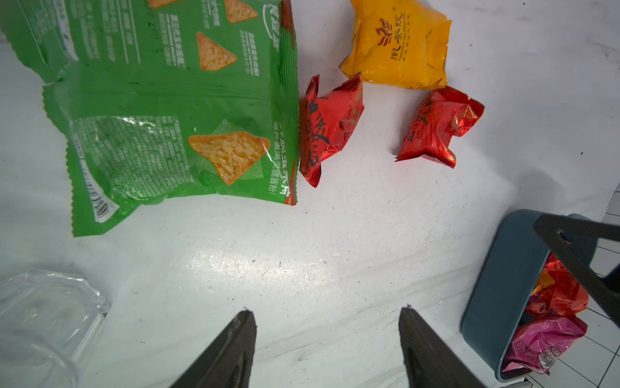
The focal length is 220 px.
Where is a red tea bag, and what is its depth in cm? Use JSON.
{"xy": [332, 112], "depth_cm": 14.4}
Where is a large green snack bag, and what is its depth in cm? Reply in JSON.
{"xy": [171, 93], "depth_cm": 10.6}
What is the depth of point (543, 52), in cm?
28.0
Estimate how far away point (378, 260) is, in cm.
25.1
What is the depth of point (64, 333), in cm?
14.8
